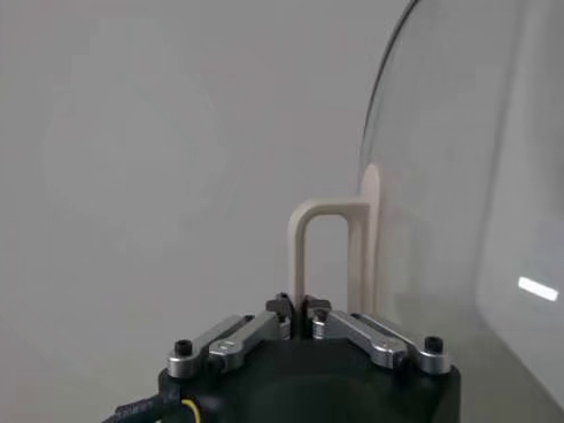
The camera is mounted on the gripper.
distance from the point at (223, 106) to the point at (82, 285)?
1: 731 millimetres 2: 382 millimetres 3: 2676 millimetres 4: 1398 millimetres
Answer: 2
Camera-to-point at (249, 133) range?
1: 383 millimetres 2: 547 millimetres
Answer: 2
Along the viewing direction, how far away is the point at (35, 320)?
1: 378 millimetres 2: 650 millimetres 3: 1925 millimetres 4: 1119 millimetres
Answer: 2
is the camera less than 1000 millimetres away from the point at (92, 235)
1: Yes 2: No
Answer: 1
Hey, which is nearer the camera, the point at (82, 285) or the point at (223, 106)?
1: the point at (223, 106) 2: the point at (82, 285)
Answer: 1
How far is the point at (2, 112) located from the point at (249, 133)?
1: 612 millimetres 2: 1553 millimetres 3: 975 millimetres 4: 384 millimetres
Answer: 4
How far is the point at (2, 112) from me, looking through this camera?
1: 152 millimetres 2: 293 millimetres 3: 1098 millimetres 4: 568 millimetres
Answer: 4
